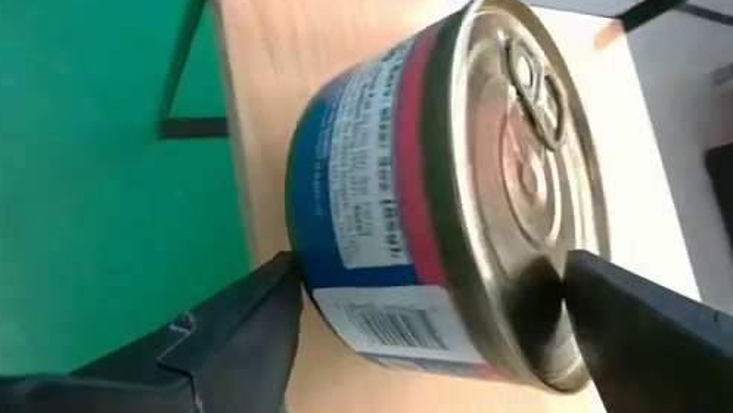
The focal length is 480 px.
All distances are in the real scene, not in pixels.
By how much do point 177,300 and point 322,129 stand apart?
7.22 inches

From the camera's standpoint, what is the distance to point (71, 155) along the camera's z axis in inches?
9.60

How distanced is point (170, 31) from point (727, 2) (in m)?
3.47

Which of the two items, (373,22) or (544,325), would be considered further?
(373,22)

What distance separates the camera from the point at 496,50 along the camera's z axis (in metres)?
0.10

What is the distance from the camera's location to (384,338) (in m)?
0.10

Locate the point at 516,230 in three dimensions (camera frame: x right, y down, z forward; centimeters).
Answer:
(3.1, 0.5, 9.6)

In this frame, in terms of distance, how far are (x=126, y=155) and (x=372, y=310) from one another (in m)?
0.21

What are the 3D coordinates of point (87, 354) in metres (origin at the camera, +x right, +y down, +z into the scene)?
(-0.128, 0.068, 0.231)

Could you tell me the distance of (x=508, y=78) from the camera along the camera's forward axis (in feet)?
0.33

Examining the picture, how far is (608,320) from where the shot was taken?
0.09 metres

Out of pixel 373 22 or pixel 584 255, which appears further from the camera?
pixel 373 22

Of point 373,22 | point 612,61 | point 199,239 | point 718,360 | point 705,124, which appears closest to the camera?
point 718,360

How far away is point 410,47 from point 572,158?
0.06 meters

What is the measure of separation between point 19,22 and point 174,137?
8.9 centimetres

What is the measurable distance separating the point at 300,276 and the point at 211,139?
0.19 m

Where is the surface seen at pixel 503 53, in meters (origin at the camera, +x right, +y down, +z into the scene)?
(0.030, -0.033, 0.101)

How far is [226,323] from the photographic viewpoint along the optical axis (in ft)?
0.24

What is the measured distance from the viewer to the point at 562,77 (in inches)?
4.71

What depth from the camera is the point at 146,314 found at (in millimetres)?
245

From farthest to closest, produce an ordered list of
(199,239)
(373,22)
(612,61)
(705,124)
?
(705,124)
(199,239)
(612,61)
(373,22)

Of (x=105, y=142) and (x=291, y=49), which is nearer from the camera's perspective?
(x=291, y=49)

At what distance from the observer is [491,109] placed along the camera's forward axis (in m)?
0.10
